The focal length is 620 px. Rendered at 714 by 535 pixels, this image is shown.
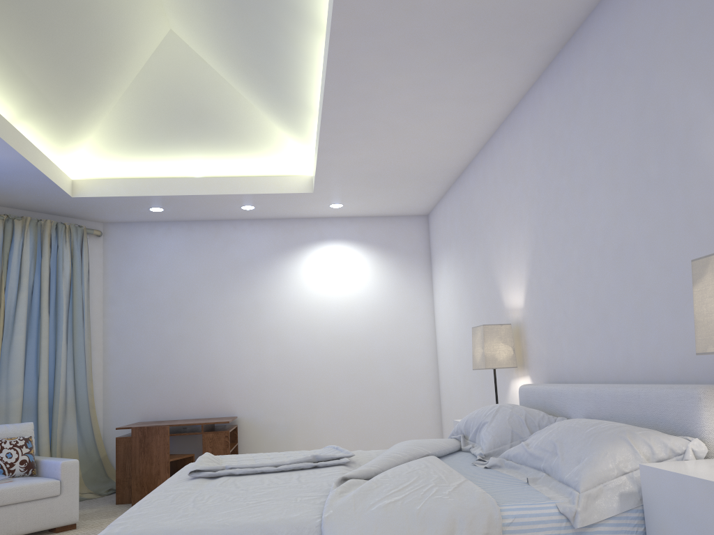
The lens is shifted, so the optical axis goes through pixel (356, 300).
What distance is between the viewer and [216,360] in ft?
19.2

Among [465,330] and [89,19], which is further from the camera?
[465,330]

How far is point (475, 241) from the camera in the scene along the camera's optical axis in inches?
186

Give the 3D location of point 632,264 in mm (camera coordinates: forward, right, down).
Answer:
(2564, 1145, -151)

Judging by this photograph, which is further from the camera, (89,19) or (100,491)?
(100,491)

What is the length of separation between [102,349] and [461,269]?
11.1 ft

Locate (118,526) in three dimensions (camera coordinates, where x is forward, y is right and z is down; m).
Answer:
(1.76, -0.68, 0.65)

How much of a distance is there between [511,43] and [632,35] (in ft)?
2.27

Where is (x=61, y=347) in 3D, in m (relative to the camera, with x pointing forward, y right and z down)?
(5.35, -2.56, 0.40)

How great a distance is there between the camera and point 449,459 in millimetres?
2847

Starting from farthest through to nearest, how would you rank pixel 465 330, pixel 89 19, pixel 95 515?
pixel 465 330, pixel 95 515, pixel 89 19

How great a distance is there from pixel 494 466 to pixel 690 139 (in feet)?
4.67

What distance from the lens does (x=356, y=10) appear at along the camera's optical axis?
2716mm

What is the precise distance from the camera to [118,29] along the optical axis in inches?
158

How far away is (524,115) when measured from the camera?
3654 mm

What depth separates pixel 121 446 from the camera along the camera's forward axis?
4.95 m

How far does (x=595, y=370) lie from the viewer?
291cm

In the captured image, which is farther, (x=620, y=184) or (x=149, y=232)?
(x=149, y=232)

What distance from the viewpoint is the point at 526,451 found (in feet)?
7.78

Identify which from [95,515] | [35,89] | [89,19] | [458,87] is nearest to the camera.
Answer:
[458,87]

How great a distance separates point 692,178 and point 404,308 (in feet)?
13.3

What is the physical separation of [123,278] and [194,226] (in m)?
0.83

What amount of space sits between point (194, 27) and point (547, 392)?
10.6 feet
